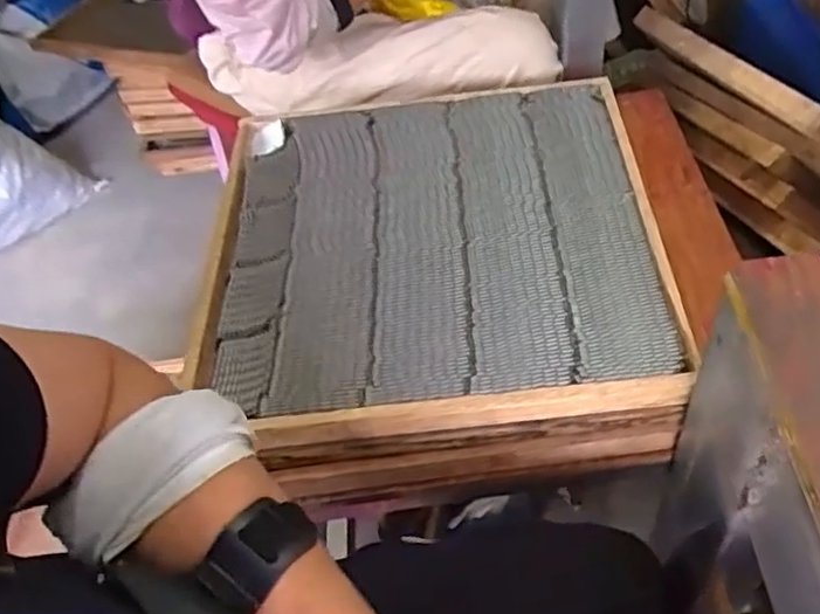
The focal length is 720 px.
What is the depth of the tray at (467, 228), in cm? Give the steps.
Edge pixels: (188, 366), (680, 305)
Actual span ≈ 44.1 cm
Span in pixels = sqrt((680 - 188)^2 + (366 - 305)^2) = 496 px
Depth = focal length * actual span / span in pixels = 720 * 44.1 / 496 = 64.0 cm
